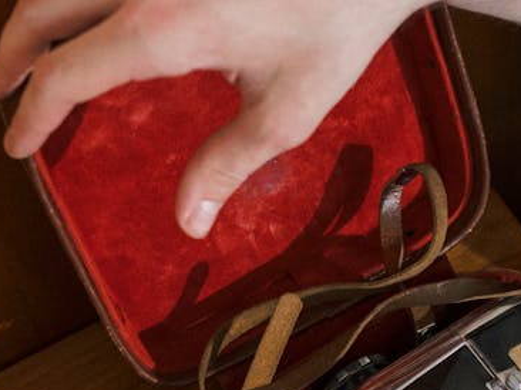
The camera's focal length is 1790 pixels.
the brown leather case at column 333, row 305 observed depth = 84.1 centimetres
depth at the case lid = 84.0 centimetres
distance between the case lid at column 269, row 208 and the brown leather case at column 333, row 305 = 5.4 centimetres
